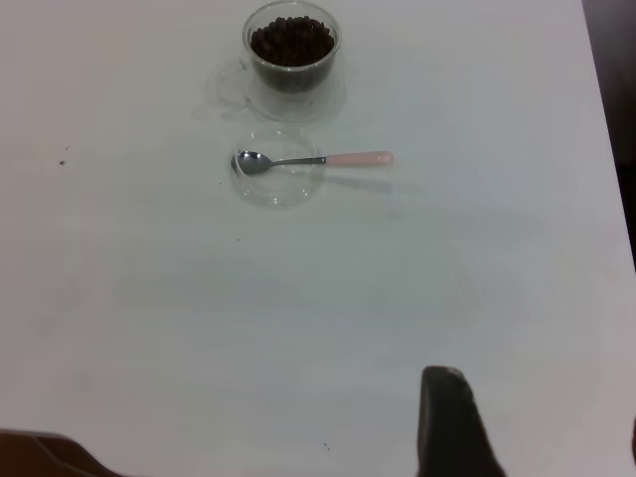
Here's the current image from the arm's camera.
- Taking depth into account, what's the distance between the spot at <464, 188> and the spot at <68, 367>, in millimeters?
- 368 mm
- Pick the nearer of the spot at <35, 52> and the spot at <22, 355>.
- the spot at <22, 355>
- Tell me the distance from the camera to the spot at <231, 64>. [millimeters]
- 626 mm
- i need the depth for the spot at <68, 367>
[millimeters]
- 471 mm
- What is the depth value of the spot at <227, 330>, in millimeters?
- 486 mm
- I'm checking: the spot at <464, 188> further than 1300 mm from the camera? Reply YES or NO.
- NO
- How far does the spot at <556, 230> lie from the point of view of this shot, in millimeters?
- 533 mm
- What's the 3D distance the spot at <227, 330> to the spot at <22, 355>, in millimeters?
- 159 mm
